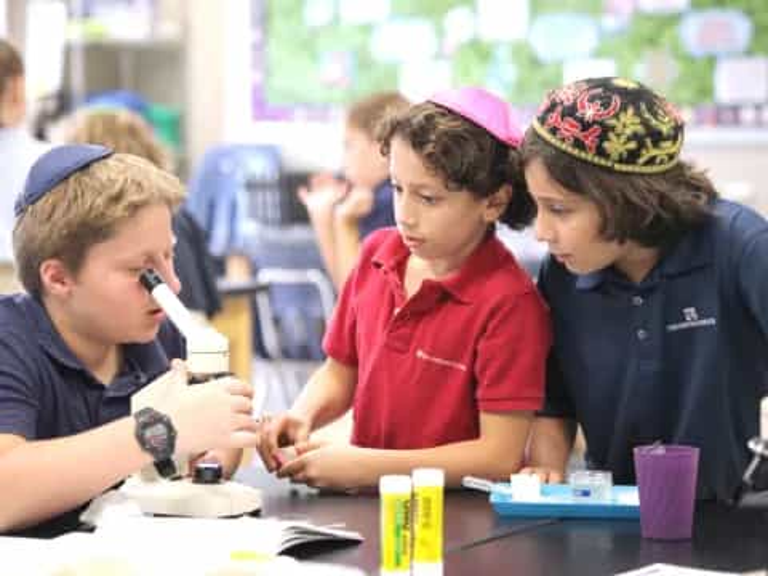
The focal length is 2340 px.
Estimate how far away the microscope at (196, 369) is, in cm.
256.1
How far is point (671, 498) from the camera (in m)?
2.458
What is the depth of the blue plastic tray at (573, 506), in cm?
255.7
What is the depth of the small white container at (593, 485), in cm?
258.4
